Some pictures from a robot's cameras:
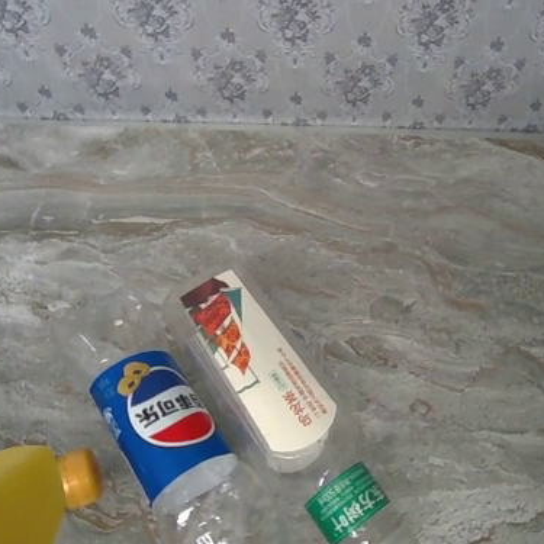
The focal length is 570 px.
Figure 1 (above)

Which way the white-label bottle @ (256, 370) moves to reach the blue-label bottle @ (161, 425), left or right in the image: left.
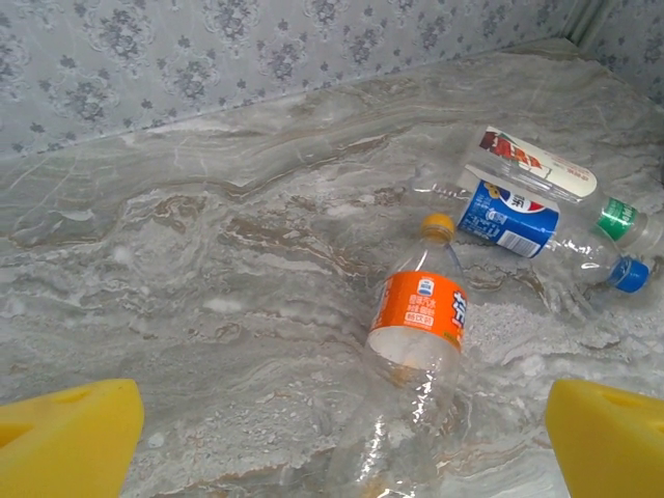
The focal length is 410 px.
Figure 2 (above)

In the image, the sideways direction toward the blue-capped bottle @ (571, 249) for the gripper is right.
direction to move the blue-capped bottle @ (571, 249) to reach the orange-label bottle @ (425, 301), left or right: left
